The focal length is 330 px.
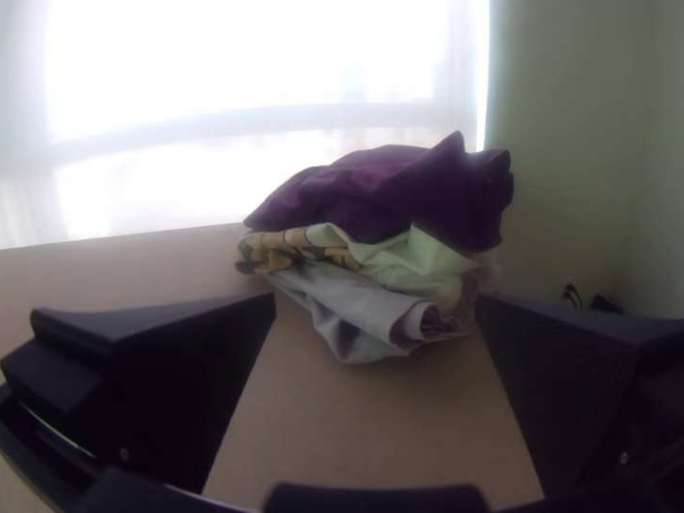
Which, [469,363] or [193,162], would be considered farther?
[193,162]

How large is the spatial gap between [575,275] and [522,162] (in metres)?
0.608

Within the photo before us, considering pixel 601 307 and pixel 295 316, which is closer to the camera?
pixel 295 316

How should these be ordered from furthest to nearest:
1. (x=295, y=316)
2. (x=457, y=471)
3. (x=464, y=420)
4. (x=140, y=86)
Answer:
(x=140, y=86) → (x=295, y=316) → (x=464, y=420) → (x=457, y=471)

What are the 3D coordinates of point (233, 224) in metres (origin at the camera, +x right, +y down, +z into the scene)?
(-0.187, -0.051, 0.536)

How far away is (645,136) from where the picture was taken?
837 mm

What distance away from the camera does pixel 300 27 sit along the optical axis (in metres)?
0.575

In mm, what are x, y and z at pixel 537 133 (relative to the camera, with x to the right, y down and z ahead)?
(561, -347, 772)

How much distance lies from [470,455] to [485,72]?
0.828 metres

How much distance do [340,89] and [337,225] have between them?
0.502 metres

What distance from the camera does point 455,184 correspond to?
0.769 feet

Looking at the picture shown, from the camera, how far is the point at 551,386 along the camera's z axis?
62mm

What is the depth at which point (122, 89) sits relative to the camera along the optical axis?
56.0 centimetres

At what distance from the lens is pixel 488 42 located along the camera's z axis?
635 mm

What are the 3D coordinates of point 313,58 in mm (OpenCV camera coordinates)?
(-73, -425, 614)

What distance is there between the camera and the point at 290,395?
23.1cm

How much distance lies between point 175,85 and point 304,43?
306 millimetres

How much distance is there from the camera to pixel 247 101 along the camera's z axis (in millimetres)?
635

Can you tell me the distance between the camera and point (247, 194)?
730mm

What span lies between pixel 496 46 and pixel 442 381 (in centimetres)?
81.7

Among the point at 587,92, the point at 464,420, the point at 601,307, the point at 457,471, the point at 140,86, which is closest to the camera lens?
the point at 457,471

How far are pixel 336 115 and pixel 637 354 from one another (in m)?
0.728
